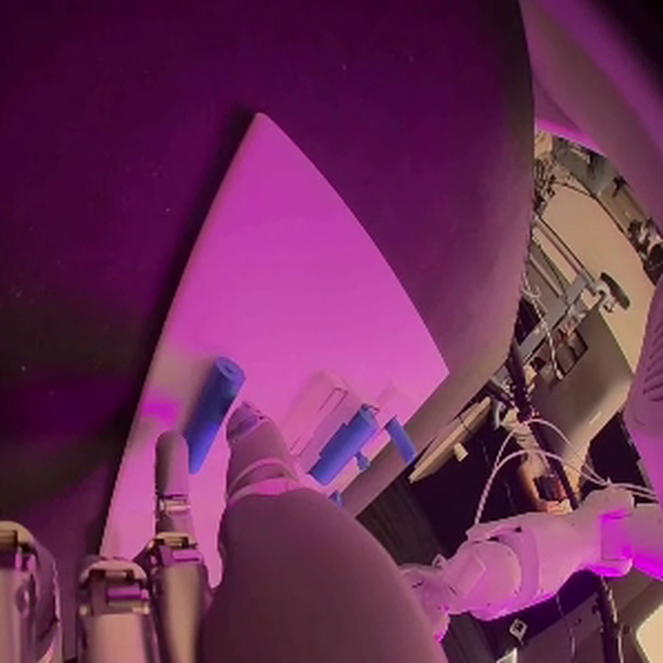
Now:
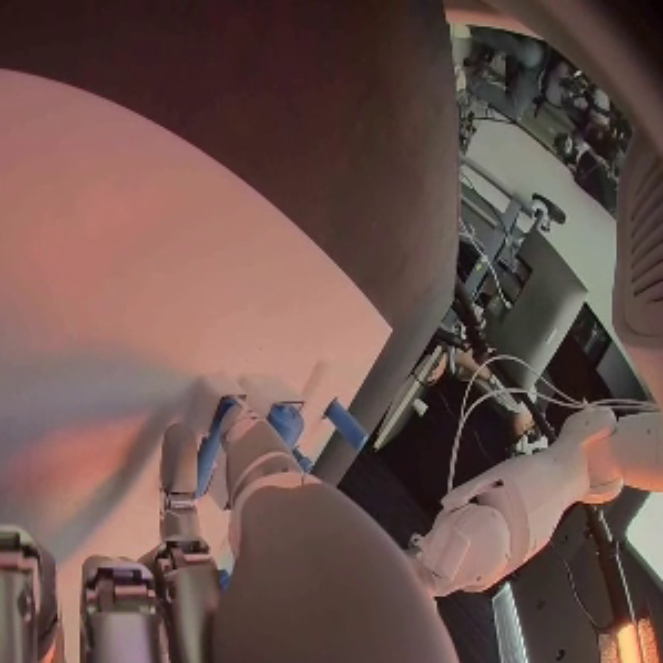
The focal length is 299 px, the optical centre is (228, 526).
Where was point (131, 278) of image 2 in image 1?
[311, 292]
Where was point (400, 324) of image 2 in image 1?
[456, 369]
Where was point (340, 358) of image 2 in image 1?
[405, 383]
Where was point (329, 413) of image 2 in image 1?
[388, 427]
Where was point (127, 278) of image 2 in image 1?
[309, 292]
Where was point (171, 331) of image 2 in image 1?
[318, 332]
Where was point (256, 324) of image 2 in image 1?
[361, 343]
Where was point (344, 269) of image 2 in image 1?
[424, 318]
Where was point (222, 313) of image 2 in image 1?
[346, 330]
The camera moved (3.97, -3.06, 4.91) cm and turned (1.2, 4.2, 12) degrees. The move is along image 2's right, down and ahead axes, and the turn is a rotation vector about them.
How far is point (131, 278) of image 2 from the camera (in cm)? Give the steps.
Match in image 1: (311, 292)
Lens distortion: too large to triangulate
Depth ≈ 7.4 cm
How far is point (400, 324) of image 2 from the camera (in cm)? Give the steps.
Match in image 1: (456, 369)
Lens distortion: too large to triangulate
Depth ≈ 30.4 cm
